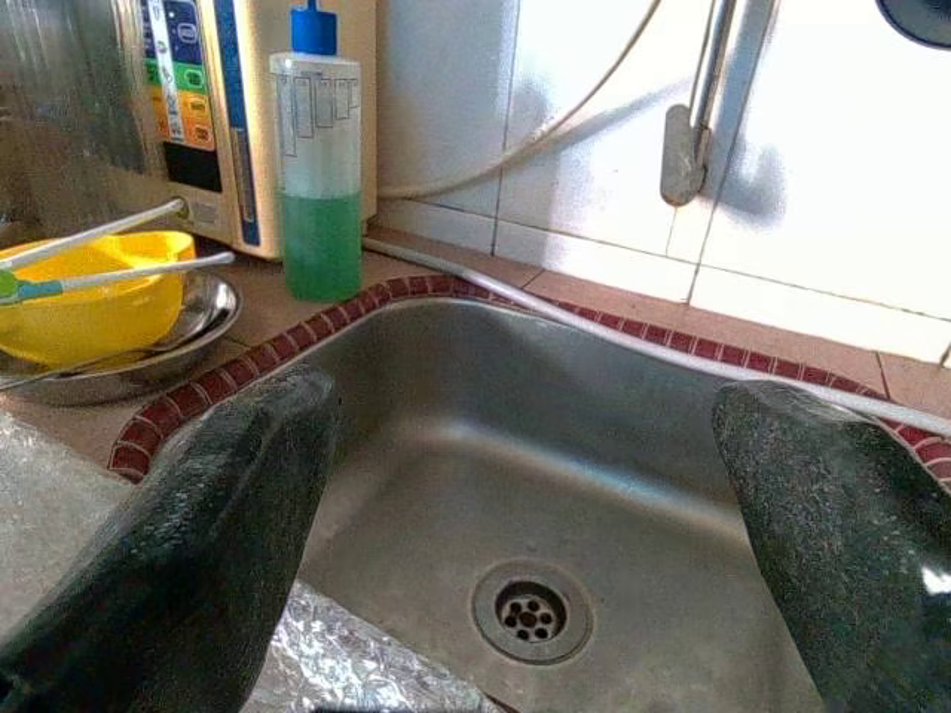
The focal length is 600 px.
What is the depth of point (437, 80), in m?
0.55
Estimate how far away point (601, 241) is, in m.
0.54
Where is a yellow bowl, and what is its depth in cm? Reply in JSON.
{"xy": [94, 323], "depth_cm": 31.8}
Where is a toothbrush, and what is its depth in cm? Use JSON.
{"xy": [15, 290], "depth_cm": 29.9}
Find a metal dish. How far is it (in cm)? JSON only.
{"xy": [213, 303], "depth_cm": 38.9}
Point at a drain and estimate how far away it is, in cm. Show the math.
Position in the image: (532, 615)
Endpoints: (474, 612), (589, 612)
Size in pixels = 589 - 474 = 115 px
Real size ≈ 8.4 cm
Distance = focal length · real size / size in pixels = 600 · 8.4 / 115 = 43.8 cm
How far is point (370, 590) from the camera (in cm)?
43.6
